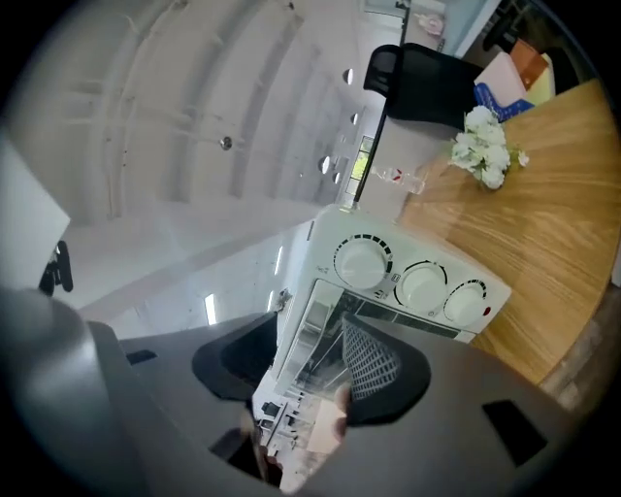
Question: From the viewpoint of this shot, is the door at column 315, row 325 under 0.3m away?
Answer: yes

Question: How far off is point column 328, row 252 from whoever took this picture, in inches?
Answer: 5.1in

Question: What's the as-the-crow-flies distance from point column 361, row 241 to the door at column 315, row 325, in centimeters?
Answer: 12.3cm

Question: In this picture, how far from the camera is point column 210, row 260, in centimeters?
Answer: 135.8cm

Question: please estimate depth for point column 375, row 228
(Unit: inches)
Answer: 4.4in

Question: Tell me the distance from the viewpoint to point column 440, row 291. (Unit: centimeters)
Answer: 10.2cm

